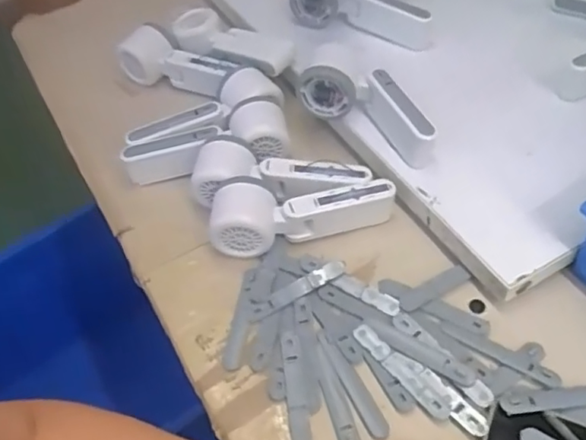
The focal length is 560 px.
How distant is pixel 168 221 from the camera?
538mm

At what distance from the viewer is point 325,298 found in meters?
0.474

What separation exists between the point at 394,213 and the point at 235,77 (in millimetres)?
228

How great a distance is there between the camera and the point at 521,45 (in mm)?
631

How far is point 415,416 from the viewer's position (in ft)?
1.331

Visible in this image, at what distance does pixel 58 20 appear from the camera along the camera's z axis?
2.445 feet

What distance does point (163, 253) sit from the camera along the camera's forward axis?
1.708 ft

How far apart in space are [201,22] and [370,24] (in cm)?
20.0

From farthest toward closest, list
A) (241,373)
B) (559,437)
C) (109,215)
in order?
1. (109,215)
2. (241,373)
3. (559,437)

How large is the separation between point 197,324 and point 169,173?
176mm

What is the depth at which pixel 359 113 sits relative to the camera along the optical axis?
55.6 centimetres

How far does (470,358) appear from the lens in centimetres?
43.3

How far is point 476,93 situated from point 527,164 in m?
0.101

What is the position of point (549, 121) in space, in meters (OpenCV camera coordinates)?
(0.284, -0.109, 0.616)

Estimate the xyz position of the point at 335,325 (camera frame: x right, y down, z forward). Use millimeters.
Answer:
(35, 87, 459)

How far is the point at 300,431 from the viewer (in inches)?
15.97

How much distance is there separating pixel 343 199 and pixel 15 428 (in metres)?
0.304

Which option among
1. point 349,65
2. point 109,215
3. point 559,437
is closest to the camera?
point 559,437

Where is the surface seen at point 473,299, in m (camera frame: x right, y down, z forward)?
(0.152, 0.067, 0.464)

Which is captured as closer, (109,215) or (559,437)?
(559,437)

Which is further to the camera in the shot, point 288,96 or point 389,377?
point 288,96

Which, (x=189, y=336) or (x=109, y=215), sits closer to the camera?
(x=189, y=336)

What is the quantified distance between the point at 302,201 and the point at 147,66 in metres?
0.293
